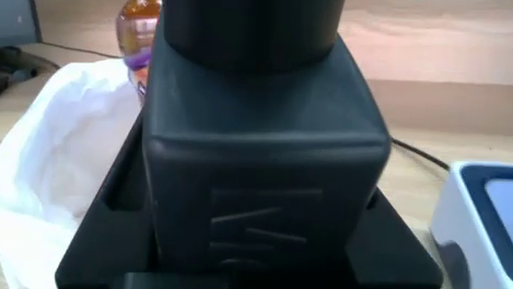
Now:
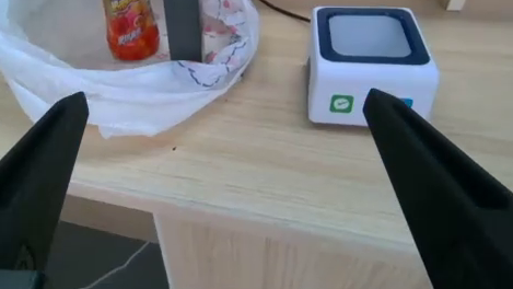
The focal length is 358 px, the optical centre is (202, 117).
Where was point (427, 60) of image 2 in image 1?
out of view
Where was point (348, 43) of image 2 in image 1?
out of view
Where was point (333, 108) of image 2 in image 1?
out of view
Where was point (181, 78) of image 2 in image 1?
hidden
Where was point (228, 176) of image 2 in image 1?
out of view
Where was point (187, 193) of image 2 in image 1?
out of view
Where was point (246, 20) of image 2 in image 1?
hidden
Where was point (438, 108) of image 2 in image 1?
out of view
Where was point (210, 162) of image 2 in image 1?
out of view
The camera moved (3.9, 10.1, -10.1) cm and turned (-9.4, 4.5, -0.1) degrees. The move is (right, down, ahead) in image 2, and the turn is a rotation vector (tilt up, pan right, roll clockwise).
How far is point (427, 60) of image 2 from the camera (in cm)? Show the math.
Same point in image 1: out of view, so can't triangulate
Estimated depth ≈ 28.7 cm
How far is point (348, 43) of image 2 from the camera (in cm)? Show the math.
Same point in image 1: out of view, so can't triangulate
Estimated depth ≈ 31.8 cm
